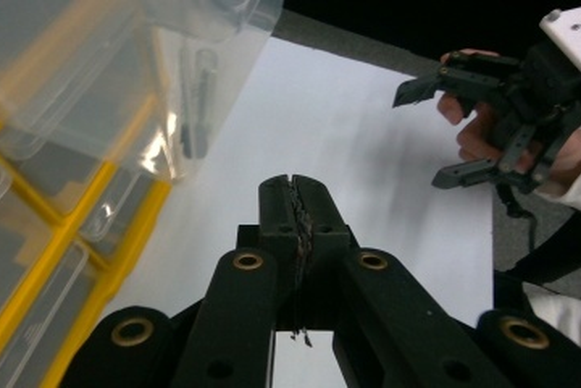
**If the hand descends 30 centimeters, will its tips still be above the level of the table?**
No.

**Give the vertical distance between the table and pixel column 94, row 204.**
Its height is 11 centimeters.

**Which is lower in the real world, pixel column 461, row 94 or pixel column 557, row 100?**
Pixel column 461, row 94 is lower.

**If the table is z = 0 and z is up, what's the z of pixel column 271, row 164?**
It's 0 centimeters up.

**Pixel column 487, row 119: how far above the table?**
It's 9 centimeters up.

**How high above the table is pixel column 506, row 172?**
It's 12 centimeters up.

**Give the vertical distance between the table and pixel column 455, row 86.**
It's 12 centimeters up.

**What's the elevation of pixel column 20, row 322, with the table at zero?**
Its height is 11 centimeters.

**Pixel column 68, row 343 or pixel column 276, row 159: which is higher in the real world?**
Pixel column 68, row 343 is higher.

